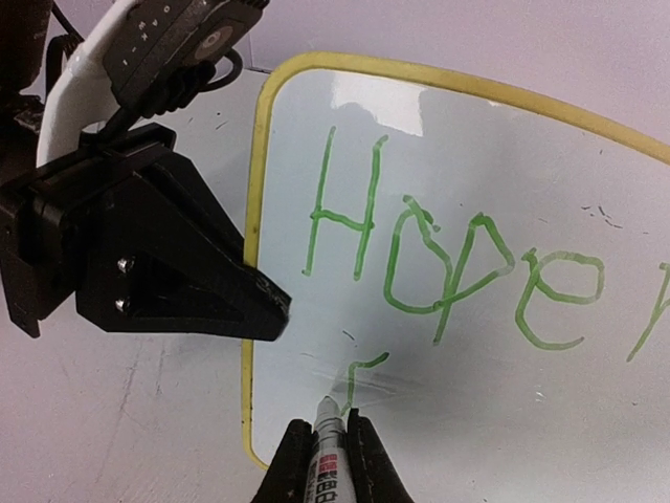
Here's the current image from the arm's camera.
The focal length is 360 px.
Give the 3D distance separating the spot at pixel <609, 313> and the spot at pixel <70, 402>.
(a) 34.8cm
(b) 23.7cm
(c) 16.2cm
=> (a)
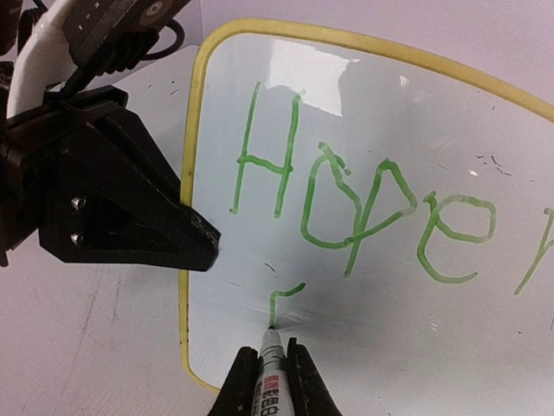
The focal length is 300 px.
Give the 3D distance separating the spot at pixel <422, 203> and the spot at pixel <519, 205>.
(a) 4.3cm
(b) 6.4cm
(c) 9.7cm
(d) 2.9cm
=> (a)
